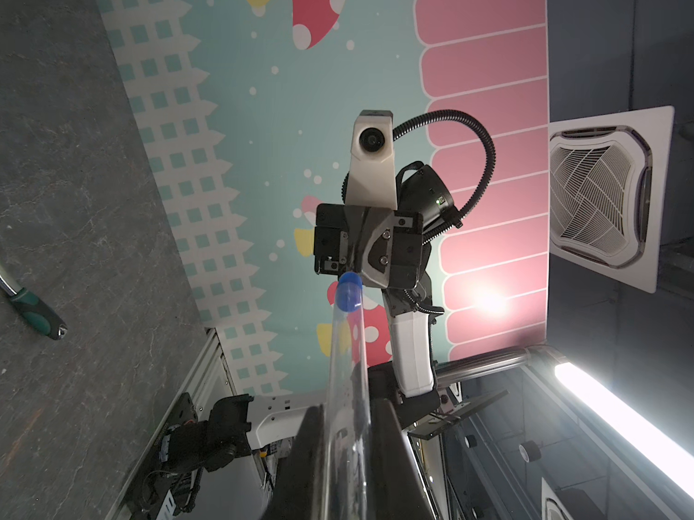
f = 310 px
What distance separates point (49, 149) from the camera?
That's 39.6 centimeters.
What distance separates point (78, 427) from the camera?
That's 37.2 centimeters.
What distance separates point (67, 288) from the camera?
That's 38.9 centimeters.
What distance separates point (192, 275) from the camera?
That's 76.5 centimeters.
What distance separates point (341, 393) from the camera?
That's 10.7 centimeters.
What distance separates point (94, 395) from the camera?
That's 40.1 centimeters.
